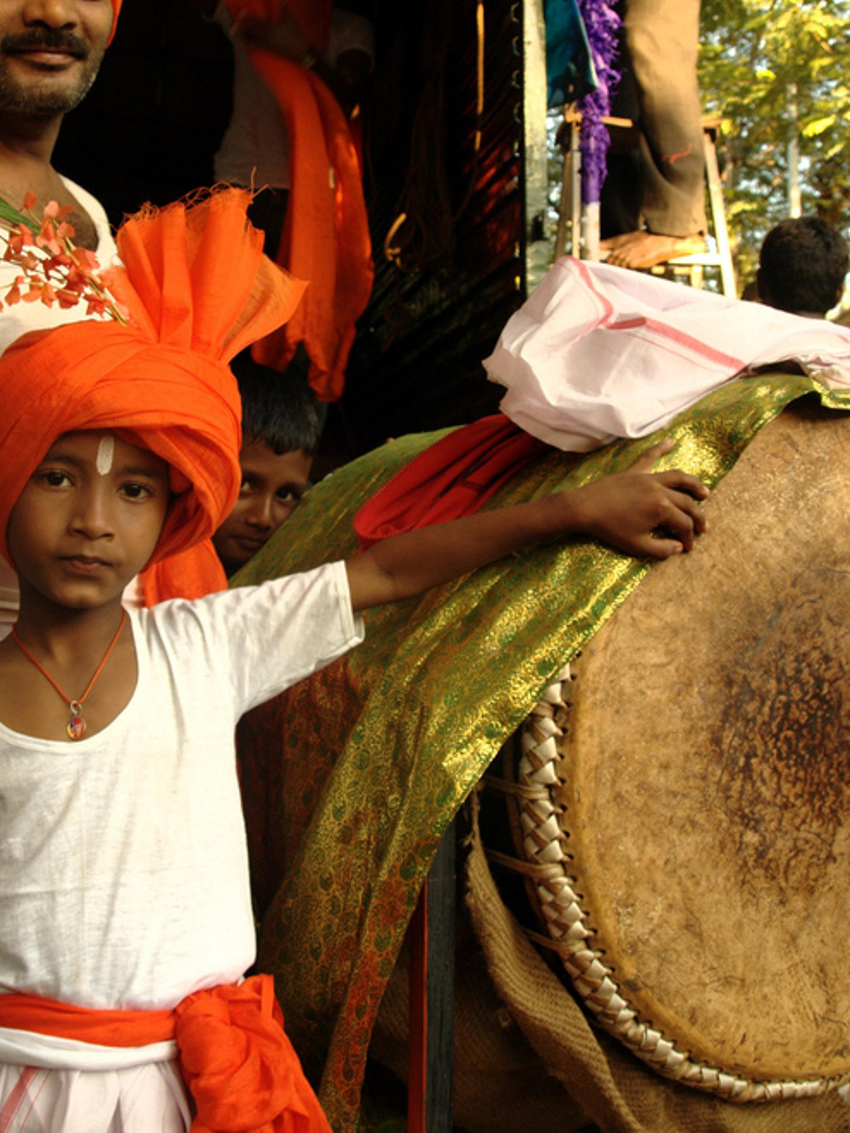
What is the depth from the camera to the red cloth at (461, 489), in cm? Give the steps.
Edge pixels: (362, 549), (513, 422)
Actual size parallel to the image plane ≈ 32.8 cm
Apparent size = √((513 − 362)² + (549 − 422)²) = 197 px
Focal length ≈ 1180 px
Depth = focal length × actual size ÷ apparent size = 1180 × 32.8 ÷ 197 = 196.5 cm
